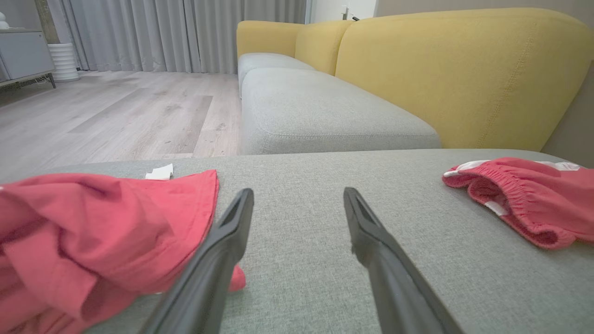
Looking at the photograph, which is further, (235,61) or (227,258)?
(235,61)

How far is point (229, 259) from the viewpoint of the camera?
7.6cm

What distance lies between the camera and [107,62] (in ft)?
9.067

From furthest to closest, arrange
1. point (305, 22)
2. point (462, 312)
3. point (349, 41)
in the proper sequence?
point (305, 22), point (349, 41), point (462, 312)

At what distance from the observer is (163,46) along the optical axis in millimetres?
2855

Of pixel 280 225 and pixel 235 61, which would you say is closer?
pixel 280 225

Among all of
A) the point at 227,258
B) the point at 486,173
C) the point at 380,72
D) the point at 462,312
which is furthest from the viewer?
the point at 380,72

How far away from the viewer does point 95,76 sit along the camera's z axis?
2468 mm

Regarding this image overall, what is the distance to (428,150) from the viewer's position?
0.424 meters

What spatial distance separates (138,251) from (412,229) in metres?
0.219

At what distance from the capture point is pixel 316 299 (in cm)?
15.6

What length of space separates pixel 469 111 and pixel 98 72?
372.4 cm

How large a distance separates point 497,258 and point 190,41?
3653 mm

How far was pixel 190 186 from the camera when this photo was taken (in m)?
0.246

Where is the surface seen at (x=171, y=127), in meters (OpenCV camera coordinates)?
(-0.769, -0.308, 1.372)

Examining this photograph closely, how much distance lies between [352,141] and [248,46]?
2487 millimetres

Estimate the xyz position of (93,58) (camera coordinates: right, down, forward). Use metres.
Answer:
(-2.545, -1.495, 2.696)

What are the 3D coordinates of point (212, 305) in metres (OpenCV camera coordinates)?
(-0.024, 0.035, 0.062)

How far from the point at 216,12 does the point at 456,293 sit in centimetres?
363.7

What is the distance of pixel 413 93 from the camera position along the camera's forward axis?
2.730ft

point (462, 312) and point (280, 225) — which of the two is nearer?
point (462, 312)

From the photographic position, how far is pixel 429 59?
0.764 meters

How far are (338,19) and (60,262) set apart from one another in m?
2.580
